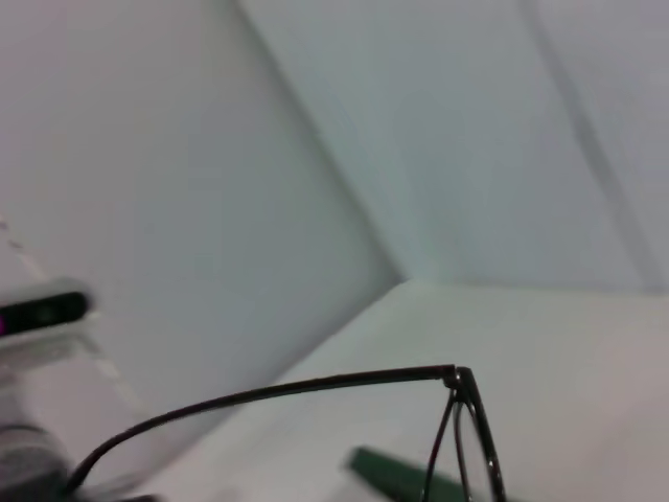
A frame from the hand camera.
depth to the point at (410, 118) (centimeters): 67.3
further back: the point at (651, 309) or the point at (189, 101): point at (189, 101)
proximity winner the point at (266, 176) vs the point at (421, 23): point at (421, 23)
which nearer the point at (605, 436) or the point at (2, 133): point at (605, 436)
